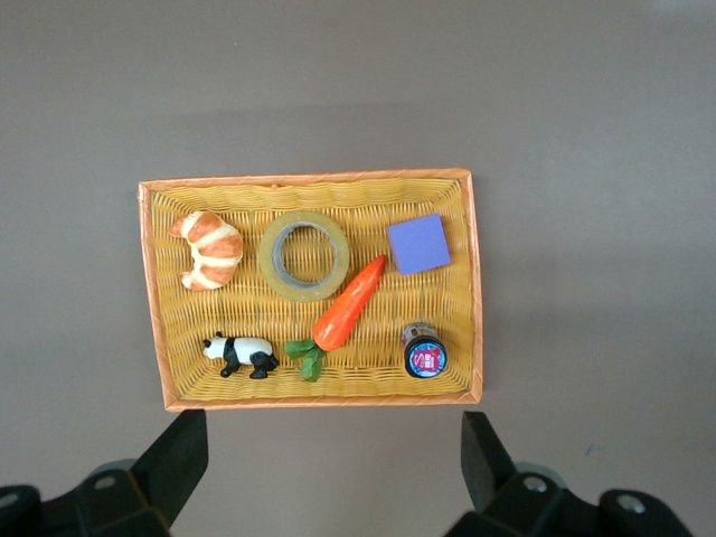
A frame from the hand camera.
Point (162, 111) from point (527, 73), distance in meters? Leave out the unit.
0.472
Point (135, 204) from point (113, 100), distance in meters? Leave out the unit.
0.136
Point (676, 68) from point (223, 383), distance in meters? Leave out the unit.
0.704
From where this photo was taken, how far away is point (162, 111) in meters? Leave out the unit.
0.560
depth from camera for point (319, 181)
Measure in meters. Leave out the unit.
0.507
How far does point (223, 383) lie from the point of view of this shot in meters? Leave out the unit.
0.561
